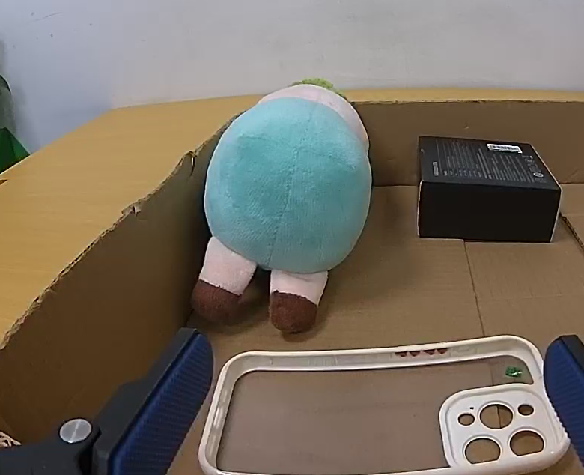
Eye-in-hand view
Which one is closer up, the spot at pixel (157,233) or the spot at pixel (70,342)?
spot at pixel (70,342)
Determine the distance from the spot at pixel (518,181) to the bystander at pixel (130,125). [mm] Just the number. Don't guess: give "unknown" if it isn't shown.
unknown
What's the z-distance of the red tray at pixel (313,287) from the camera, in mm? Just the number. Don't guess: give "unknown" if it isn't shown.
unknown
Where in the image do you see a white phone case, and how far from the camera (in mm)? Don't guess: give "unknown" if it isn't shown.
(383,415), 189 mm
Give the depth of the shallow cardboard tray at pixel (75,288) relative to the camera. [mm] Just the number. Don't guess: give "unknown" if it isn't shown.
171
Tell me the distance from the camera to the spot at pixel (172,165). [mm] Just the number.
530
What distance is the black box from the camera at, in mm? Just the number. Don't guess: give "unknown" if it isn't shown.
282
